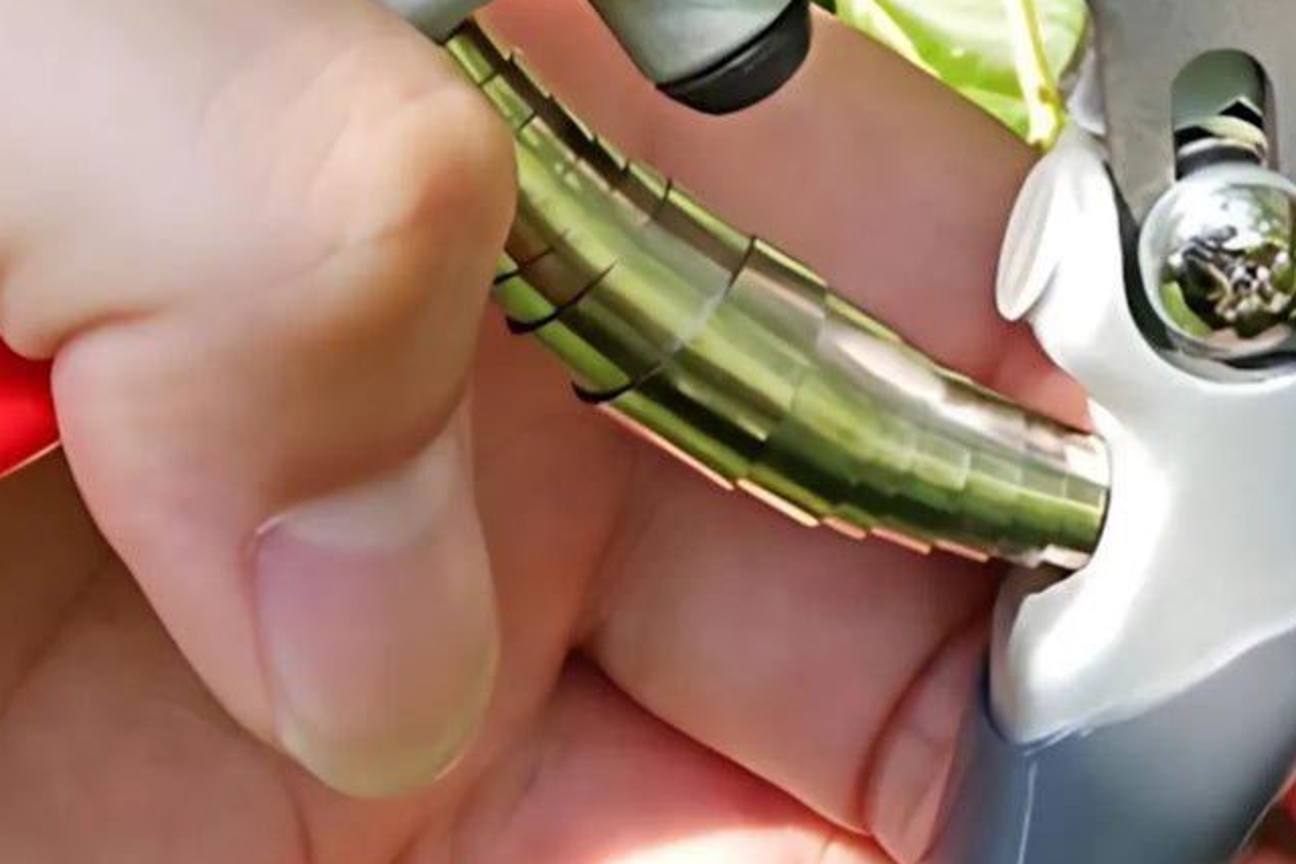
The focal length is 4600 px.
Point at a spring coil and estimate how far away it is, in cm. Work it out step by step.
Pixel: (764, 357)
Opposite edges: (448, 47), (1086, 557)
Size in pixels = sqrt((1086 - 448)^2 + (557 - 47)^2) = 817 px
Physical size ≈ 4.8 cm
Distance = focal length * physical size / size in pixels = 4600 * 4.8 / 817 = 27.0 cm
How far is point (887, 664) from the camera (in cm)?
30.6
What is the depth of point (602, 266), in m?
0.264
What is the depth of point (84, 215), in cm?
23.4
